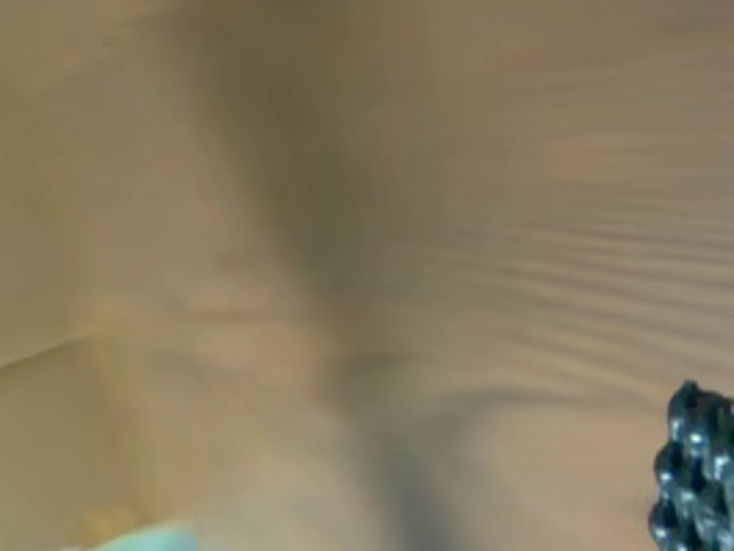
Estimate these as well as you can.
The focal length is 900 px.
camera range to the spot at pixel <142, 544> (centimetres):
99.0
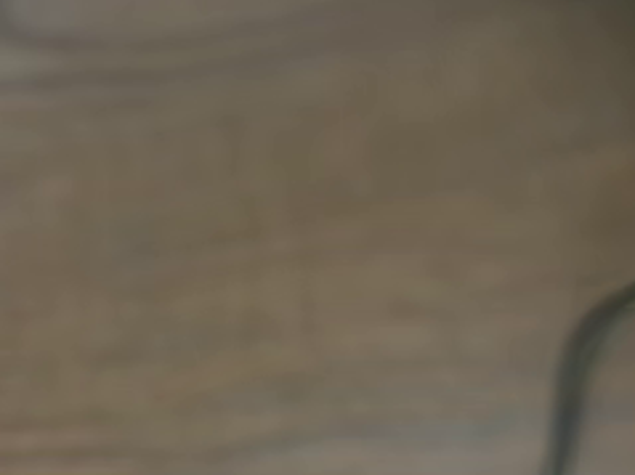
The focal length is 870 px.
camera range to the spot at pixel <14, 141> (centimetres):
38.5
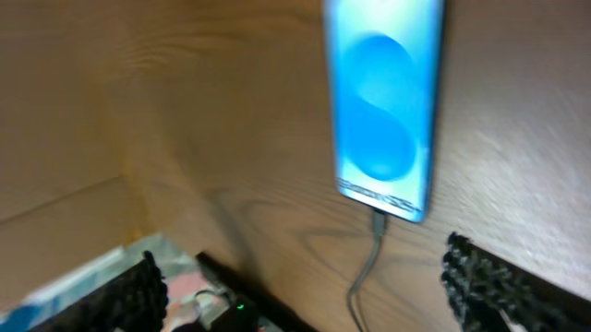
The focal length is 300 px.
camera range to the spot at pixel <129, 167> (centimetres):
82.4
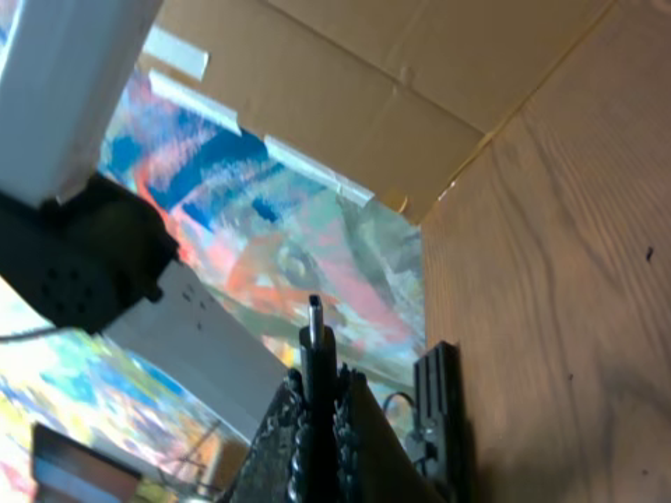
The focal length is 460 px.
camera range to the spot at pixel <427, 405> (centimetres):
53.7
